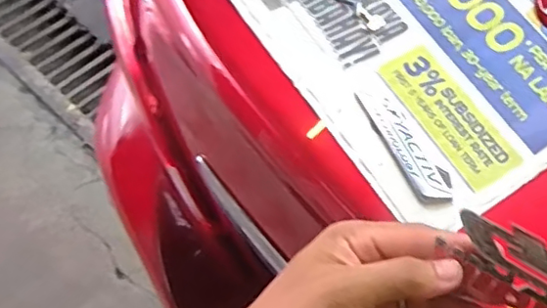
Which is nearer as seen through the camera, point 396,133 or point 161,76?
point 396,133

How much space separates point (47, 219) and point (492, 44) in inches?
61.08

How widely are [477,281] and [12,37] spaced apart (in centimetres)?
214.1

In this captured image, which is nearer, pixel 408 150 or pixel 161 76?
pixel 408 150

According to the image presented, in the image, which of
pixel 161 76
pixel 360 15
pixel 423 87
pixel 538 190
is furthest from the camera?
pixel 161 76

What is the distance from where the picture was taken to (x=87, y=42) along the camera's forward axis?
2.096m

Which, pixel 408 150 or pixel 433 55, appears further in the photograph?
pixel 433 55

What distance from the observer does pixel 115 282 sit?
1609mm

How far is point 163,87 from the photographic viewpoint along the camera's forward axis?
69.2 cm

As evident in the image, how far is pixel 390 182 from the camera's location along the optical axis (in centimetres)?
40.0

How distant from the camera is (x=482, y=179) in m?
0.393

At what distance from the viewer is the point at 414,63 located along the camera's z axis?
0.447m

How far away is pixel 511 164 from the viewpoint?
0.395 metres

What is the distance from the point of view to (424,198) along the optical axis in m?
0.391

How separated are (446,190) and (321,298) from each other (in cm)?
14.9

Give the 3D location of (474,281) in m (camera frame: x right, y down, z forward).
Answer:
(0.109, 0.069, 0.298)

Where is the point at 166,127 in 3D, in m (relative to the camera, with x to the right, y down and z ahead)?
(-0.113, -0.031, 0.712)

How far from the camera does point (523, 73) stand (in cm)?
42.8

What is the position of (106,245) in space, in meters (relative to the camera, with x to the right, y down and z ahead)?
(-0.422, 0.246, 1.699)

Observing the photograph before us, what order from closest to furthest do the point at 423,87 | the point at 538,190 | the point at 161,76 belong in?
the point at 538,190 → the point at 423,87 → the point at 161,76

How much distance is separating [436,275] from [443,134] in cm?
15.5

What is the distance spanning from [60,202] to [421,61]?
4.979ft
